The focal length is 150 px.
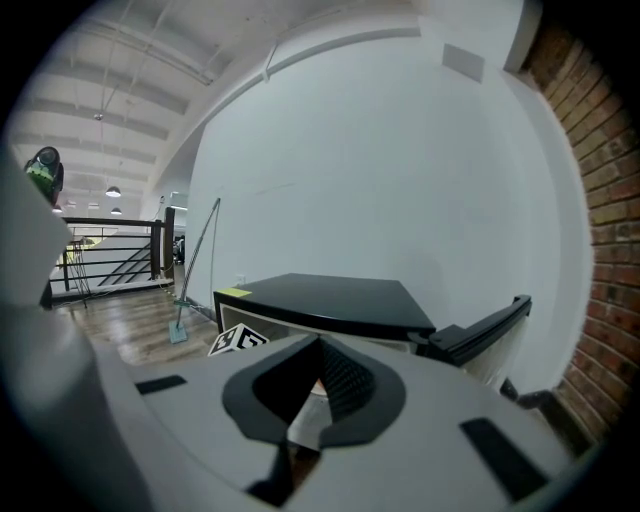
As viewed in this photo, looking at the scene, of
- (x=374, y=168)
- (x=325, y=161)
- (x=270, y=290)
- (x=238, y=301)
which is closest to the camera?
(x=238, y=301)

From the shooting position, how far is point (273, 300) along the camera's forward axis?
263 millimetres

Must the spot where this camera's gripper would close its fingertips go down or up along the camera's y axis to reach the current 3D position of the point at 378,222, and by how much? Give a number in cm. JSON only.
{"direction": "up", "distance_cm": 18.2}

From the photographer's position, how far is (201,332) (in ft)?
2.703

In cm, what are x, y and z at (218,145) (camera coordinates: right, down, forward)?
(-88.5, -97.8, 97.5)

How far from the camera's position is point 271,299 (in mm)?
266

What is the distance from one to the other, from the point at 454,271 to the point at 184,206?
23.262 feet

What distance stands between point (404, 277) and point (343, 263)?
22.6cm

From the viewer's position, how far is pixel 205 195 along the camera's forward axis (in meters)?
1.021

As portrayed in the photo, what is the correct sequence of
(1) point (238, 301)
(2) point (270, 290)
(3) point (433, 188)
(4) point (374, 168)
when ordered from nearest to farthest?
1. (1) point (238, 301)
2. (2) point (270, 290)
3. (3) point (433, 188)
4. (4) point (374, 168)

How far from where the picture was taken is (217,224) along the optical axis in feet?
3.034

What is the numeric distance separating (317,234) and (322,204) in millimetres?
126

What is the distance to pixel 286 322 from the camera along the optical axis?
224mm

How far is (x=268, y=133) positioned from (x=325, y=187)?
1.907 ft

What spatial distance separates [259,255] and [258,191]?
0.352 metres

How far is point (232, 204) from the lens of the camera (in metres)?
0.851

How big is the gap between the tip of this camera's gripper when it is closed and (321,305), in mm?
142

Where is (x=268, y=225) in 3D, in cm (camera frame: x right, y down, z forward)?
(-26.2, -16.5, 72.3)

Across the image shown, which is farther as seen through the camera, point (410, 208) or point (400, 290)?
point (410, 208)

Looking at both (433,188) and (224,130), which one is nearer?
(433,188)

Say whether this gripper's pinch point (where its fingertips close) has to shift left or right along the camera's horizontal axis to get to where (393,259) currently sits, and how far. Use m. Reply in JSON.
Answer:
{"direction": "right", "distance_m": 0.259}

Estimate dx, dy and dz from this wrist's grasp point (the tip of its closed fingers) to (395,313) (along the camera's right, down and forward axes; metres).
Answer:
(0.120, 0.031, 0.102)

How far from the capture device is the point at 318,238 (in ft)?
2.005

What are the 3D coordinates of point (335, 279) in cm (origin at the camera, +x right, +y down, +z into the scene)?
(4.8, 7.0, 49.4)

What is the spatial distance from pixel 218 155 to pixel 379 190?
4.262ft

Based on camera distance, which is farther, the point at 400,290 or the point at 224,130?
the point at 224,130

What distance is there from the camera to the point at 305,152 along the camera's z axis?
0.629m
